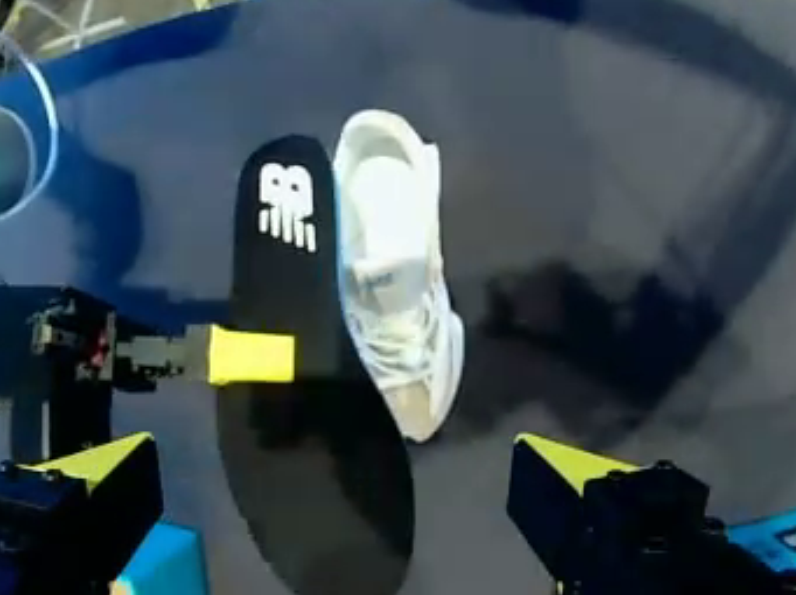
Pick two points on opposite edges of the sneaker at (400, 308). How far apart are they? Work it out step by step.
Actual span ≈ 27.4 cm
Edges: (374, 111), (419, 442)
Apparent span = √((419 - 374)² + (442 - 111)²) = 334 px
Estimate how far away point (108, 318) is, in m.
0.22
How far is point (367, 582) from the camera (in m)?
0.20
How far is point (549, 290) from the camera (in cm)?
43.6
